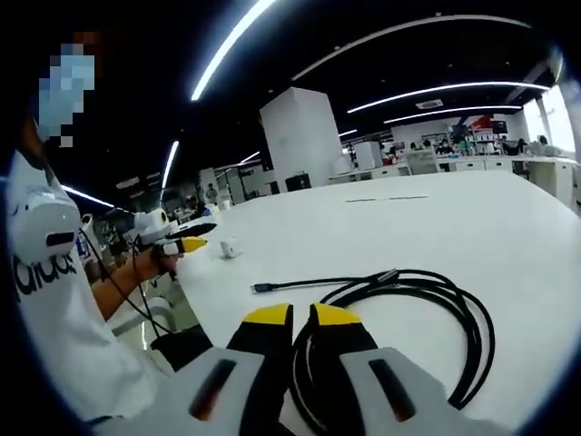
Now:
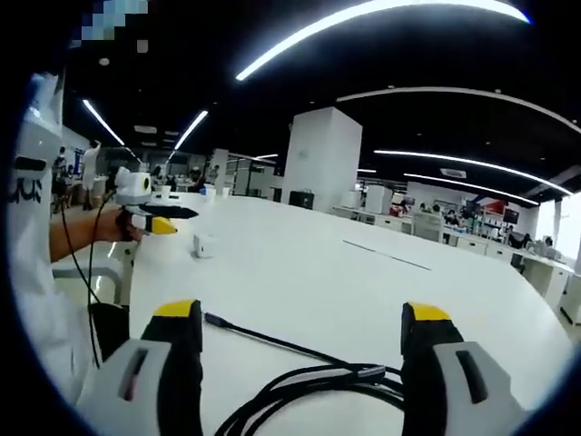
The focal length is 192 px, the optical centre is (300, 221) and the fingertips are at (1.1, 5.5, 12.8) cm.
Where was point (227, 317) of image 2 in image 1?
[271, 283]
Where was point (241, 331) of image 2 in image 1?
[284, 285]
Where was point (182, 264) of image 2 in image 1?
[220, 269]
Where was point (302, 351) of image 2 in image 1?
[330, 281]
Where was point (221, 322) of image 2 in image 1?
[268, 286]
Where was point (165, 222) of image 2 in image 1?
[194, 238]
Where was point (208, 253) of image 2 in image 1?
[238, 251]
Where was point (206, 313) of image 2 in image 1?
[255, 285]
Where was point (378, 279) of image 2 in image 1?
[383, 218]
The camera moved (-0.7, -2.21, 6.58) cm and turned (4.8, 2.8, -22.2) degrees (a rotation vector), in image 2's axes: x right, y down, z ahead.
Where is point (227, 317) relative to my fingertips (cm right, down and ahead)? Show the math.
In image 1: (271, 283)
Lens distortion: too large to triangulate
Estimated depth ≈ 18.0 cm
Right of the camera ≈ -8.0 cm
Down from the camera ≈ 10.4 cm
Offset = (right, down, depth) - fingertips = (-8.0, 10.4, 18.0) - (1.1, 5.5, 12.8) = (-9.1, 4.9, 5.2) cm
Between the fingers? no
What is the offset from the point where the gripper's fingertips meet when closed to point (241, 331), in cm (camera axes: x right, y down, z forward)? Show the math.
In image 1: (284, 285)
Lens distortion: too large to triangulate
Estimated depth ≈ 15.8 cm
Right of the camera ≈ -5.7 cm
Down from the camera ≈ 10.6 cm
Offset = (right, down, depth) - fingertips = (-5.7, 10.6, 15.8) - (1.1, 5.5, 12.8) = (-6.8, 5.1, 3.0) cm
Between the fingers? no
